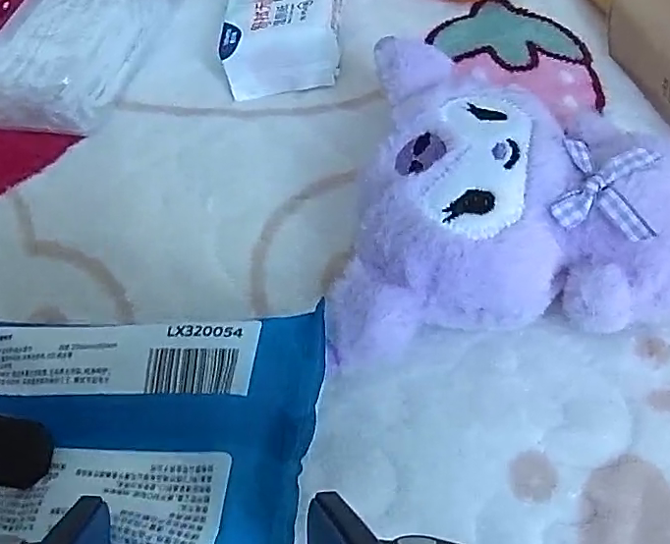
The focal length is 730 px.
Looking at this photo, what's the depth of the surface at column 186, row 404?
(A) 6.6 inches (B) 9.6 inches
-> (A) 6.6 inches
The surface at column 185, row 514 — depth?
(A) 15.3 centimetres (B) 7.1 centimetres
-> (A) 15.3 centimetres
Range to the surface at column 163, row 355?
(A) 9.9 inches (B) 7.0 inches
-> (B) 7.0 inches
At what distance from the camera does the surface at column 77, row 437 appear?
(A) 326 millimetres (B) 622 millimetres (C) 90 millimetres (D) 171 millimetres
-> (D) 171 millimetres
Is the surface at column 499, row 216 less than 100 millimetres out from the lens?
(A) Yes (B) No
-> (B) No
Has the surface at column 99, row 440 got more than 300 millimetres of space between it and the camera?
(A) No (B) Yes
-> (A) No
